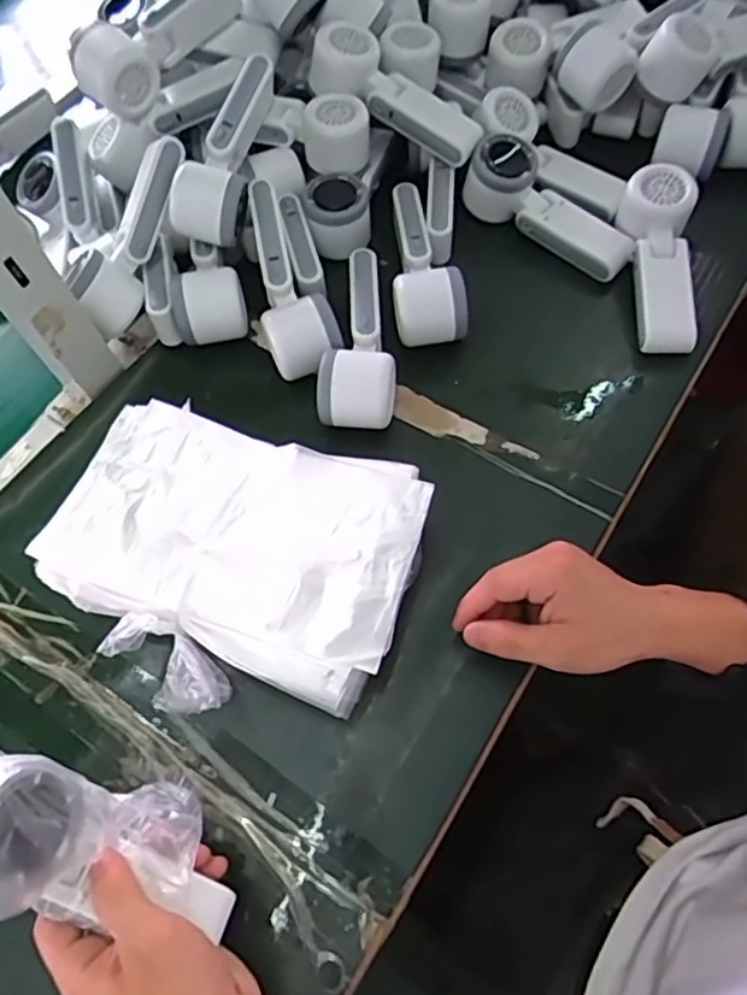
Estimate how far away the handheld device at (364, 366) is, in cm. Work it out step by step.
Edge pixels: (356, 249), (355, 428)
Real size ~ 14.6 cm
Size in pixels = sqrt((356 - 355)**2 + (428 - 249)**2) = 179 px
Focal length ~ 680 px
Depth = focal length * real size / size in pixels = 680 * 14.6 / 179 = 55.5 cm
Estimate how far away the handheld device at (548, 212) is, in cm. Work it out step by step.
Edge pixels: (469, 163), (635, 249)
Real size ~ 16.7 cm
Size in pixels = sqrt((635 - 469)**2 + (249 - 163)**2) = 187 px
Depth = focal length * real size / size in pixels = 680 * 16.7 / 187 = 60.7 cm
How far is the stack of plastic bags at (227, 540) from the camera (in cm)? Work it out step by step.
Edge pixels: (25, 548), (391, 643)
Real size ~ 26.0 cm
Size in pixels = sqrt((391 - 25)**2 + (643 - 548)**2) = 378 px
Depth = focal length * real size / size in pixels = 680 * 26.0 / 378 = 46.8 cm
